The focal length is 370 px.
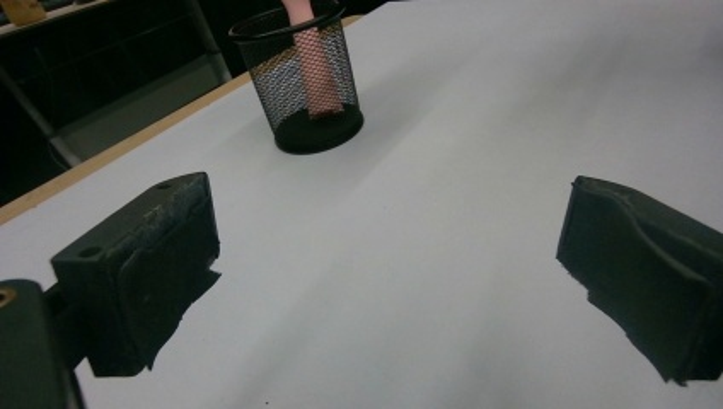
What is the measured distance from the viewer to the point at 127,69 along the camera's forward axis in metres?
1.564

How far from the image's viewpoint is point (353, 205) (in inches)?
9.85

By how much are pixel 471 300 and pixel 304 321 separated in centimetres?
8.3

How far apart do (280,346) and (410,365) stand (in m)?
0.063

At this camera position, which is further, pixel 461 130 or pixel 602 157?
pixel 461 130

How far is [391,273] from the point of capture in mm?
199

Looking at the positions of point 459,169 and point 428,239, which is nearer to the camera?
point 428,239

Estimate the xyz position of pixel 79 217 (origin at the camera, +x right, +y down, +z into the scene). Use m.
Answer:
(-0.241, 0.011, 0.314)

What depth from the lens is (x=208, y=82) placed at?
1.812m

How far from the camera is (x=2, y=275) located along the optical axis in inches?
10.63

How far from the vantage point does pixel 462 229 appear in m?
0.214

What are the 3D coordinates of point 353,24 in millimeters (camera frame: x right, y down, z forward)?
(-13, -296, 607)

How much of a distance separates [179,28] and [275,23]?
168.7 centimetres

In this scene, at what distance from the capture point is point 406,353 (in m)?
0.163

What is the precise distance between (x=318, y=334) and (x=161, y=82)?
1.816m

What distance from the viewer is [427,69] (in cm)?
40.3

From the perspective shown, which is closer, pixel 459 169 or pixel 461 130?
pixel 459 169

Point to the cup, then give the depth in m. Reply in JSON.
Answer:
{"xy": [300, 82], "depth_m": 0.280}
